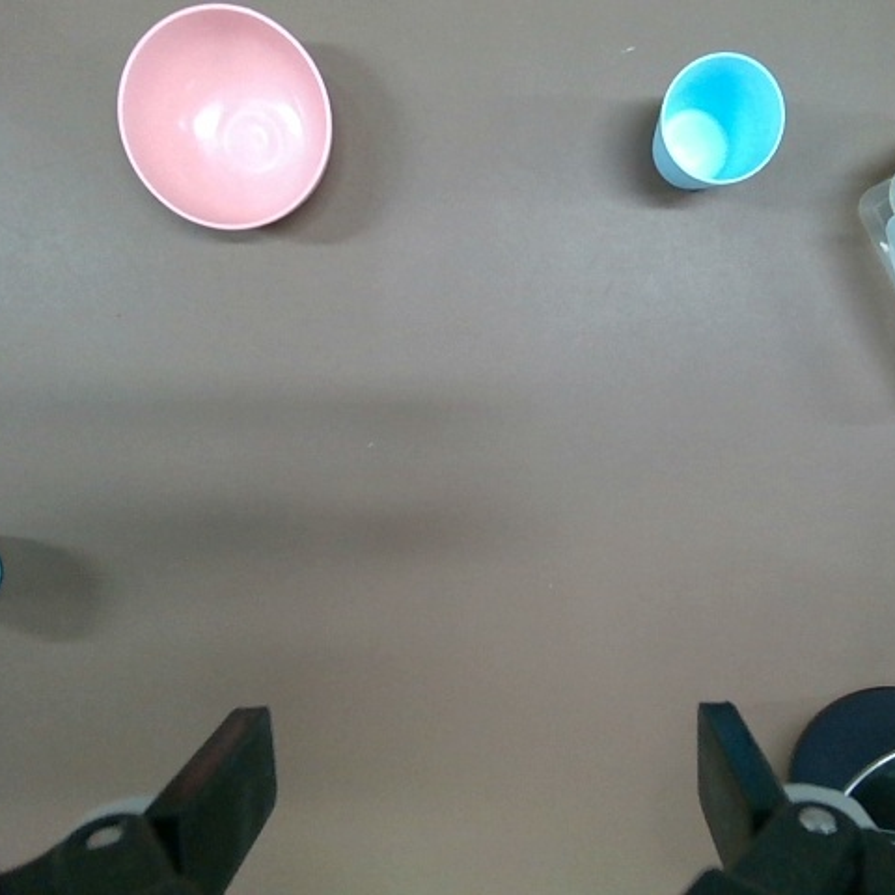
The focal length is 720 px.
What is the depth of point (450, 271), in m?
0.525
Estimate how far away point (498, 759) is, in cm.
60.1
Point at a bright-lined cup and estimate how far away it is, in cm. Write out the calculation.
Position in the image: (720, 129)
Endpoints: (718, 53), (718, 185)
Span in the image = 185 - 53 = 132 px
Physical span ~ 9.0 cm
Depth = focal length * physical span / span in the image = 720 * 9.0 / 132 = 49.1 cm
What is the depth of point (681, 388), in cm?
54.7
